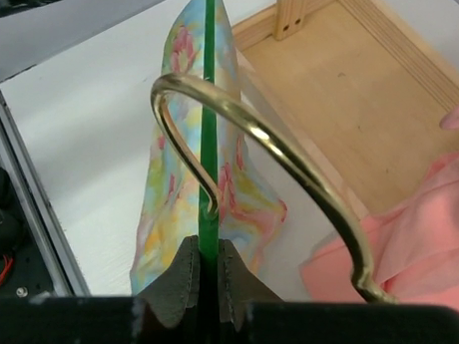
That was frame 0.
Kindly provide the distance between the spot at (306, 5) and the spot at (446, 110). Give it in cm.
25.6
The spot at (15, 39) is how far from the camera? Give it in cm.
63.6
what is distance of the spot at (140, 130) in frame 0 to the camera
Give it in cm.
56.9
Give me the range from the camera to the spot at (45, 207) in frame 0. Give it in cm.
53.2
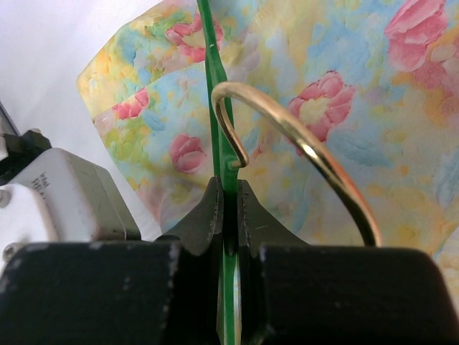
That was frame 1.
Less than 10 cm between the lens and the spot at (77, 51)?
no
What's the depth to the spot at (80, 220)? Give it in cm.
9.3
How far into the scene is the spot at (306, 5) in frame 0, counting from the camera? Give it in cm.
59.7
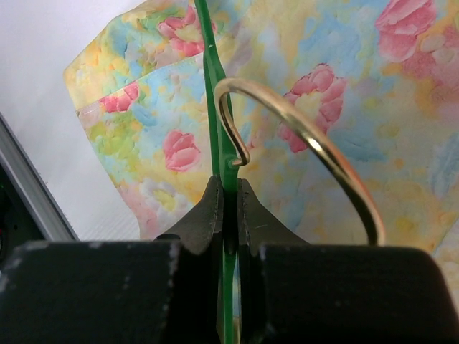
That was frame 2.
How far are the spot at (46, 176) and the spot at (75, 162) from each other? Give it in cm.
4.4
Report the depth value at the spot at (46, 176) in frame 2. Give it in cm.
30.7
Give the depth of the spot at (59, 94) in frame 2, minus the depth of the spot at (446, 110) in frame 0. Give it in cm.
-25.6
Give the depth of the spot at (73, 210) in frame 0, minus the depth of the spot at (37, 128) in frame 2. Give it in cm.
21.7
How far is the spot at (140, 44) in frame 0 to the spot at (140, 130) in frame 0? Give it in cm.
15.9
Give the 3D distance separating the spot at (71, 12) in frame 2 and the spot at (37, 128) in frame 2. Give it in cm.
13.6
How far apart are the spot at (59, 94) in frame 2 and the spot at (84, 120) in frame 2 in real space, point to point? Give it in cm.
11.8
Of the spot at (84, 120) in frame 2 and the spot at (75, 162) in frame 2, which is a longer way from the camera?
spot at (75, 162) in frame 2
